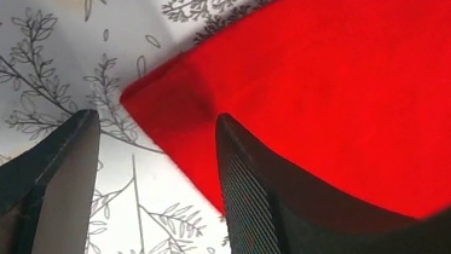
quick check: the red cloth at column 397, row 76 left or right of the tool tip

right

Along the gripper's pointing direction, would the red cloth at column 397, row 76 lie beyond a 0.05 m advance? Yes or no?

No.

